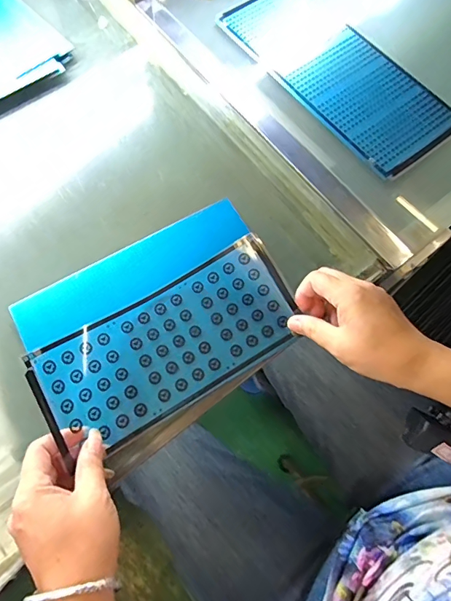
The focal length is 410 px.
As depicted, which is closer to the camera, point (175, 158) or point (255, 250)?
point (255, 250)

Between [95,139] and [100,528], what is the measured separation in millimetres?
393

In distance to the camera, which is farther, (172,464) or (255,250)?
(172,464)

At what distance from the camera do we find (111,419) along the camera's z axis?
379 millimetres

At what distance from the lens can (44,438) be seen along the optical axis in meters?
0.34

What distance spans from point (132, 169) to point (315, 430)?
15.74 inches

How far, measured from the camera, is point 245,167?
0.47 metres

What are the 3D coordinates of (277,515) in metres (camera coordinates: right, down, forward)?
(0.061, 0.253, 0.521)

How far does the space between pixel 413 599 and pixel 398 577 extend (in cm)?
2.9

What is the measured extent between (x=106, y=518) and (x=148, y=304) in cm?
18.4

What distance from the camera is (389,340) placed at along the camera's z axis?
1.148ft

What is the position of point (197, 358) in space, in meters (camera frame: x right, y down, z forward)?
(-0.028, 0.054, 0.407)

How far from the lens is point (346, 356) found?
370 mm

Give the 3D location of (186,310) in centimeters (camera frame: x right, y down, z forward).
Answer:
(-3.9, 0.9, 41.6)

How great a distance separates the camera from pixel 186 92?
1.626 ft

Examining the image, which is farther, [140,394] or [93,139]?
[93,139]

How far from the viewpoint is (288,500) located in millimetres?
550

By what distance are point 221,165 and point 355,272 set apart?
0.19 m

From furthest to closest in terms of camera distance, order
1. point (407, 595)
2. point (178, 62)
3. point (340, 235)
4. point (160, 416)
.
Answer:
point (178, 62), point (340, 235), point (160, 416), point (407, 595)

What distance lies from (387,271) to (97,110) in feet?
1.28

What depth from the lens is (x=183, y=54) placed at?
513 mm

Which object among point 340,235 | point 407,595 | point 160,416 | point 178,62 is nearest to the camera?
point 407,595

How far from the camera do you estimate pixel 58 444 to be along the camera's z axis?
346mm
